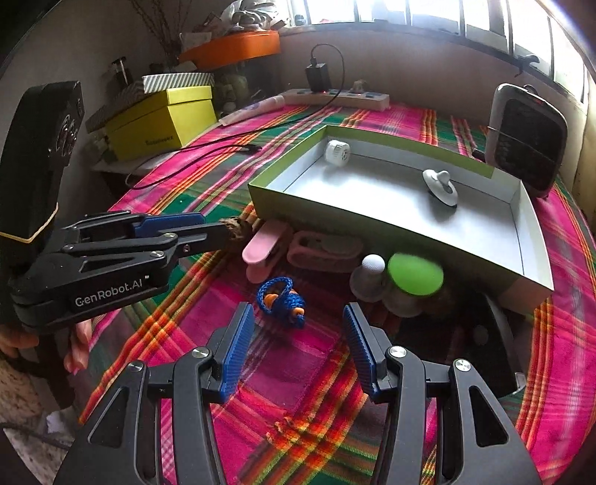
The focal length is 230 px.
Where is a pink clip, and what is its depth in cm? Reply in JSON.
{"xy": [268, 246], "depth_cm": 14.8}
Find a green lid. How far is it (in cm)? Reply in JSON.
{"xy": [419, 277], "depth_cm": 10.9}
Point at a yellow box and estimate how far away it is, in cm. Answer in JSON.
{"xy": [164, 122], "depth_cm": 34.5}
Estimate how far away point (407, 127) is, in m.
0.313
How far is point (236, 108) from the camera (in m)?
0.518
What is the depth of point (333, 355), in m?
0.119
